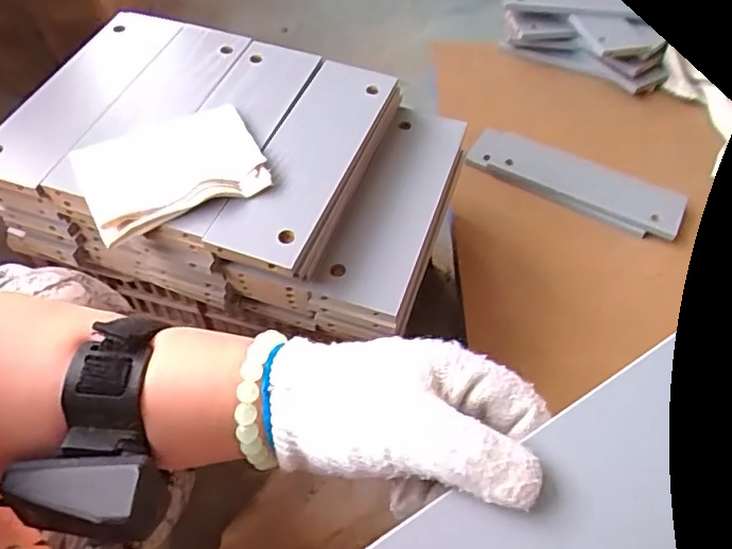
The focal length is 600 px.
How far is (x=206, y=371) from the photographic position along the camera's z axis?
0.270 metres

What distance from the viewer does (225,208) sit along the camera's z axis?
1.703 feet

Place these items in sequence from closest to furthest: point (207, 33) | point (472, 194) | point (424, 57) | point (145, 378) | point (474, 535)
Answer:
point (474, 535), point (145, 378), point (207, 33), point (472, 194), point (424, 57)

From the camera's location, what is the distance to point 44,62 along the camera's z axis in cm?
108.8

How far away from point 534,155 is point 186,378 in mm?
722

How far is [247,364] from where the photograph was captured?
0.883 ft

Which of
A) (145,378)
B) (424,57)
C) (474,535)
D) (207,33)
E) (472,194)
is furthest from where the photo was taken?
(424,57)

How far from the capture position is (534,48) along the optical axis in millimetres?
1016

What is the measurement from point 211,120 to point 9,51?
77.2cm

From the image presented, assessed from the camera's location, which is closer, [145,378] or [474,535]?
[474,535]

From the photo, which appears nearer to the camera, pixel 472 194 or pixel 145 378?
pixel 145 378

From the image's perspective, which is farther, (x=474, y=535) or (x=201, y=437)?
(x=201, y=437)

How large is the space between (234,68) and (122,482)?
529mm

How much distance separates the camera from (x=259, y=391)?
0.874ft

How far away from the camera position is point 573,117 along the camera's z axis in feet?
3.564

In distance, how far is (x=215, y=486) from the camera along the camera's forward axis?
82.1 centimetres

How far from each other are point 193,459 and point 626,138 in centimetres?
100.1

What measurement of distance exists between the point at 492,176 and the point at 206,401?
68.5cm

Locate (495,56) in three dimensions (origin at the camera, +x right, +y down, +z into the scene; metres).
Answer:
(0.224, -0.376, 1.033)

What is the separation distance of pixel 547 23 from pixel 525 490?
0.962 metres

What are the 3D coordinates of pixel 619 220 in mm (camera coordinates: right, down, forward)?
(348, -74, 824)

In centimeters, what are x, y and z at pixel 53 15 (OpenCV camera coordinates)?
(-53.7, -44.6, 103.0)

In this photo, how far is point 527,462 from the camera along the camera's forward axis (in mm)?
231
